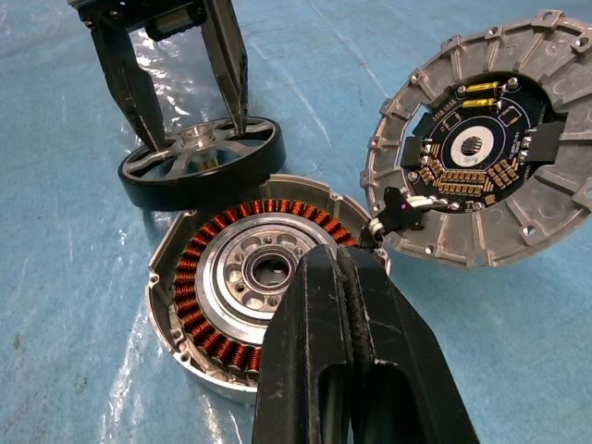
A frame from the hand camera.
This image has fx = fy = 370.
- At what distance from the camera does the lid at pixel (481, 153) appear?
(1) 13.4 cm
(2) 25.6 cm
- 1
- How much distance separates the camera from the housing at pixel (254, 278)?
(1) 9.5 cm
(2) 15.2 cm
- 2
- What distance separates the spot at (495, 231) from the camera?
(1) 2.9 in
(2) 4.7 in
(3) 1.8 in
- 2
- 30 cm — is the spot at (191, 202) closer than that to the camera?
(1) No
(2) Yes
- 2
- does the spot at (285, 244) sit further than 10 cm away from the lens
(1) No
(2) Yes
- 2
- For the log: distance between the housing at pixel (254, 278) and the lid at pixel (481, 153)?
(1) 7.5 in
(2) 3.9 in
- 2
